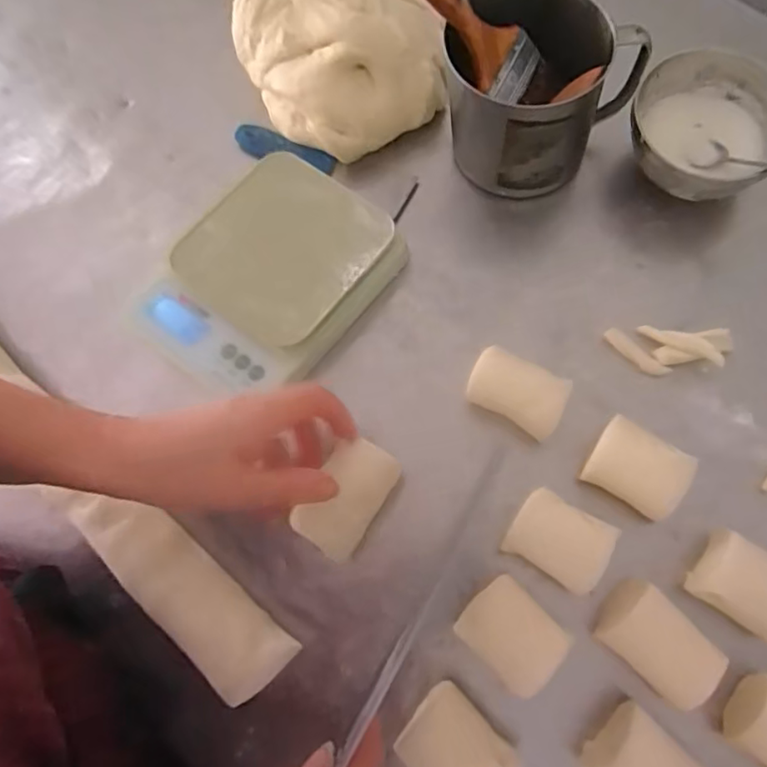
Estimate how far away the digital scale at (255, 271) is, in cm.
45.3
